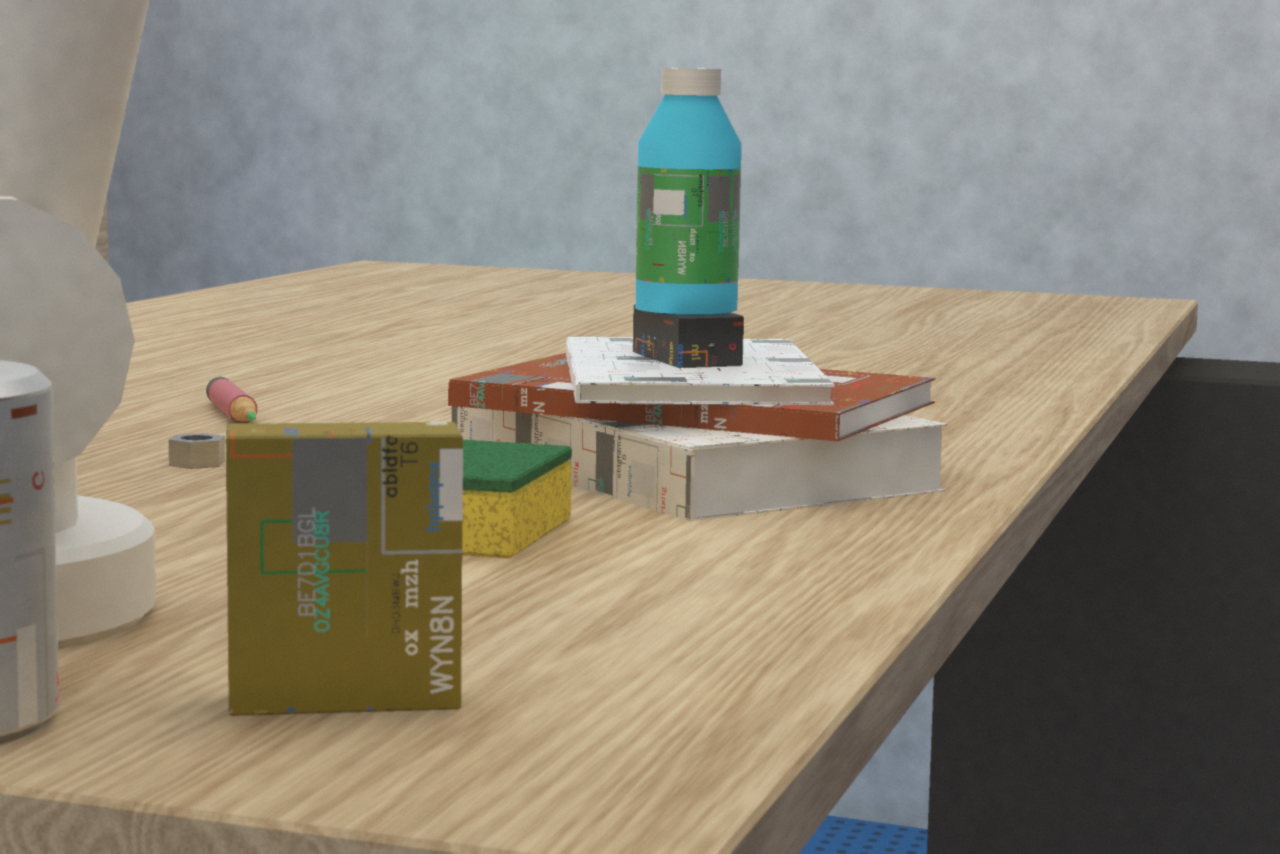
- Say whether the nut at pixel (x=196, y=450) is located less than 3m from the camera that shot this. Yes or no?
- yes
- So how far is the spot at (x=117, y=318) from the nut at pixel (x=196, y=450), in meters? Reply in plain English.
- 0.36m
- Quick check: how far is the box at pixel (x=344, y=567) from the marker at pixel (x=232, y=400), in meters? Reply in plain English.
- Just about 0.59m.
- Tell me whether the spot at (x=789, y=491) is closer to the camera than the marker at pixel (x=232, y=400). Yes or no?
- yes
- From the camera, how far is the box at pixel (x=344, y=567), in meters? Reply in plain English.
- The camera is 0.72m from the box at pixel (x=344, y=567).
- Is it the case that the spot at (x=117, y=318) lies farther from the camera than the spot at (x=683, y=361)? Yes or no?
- no
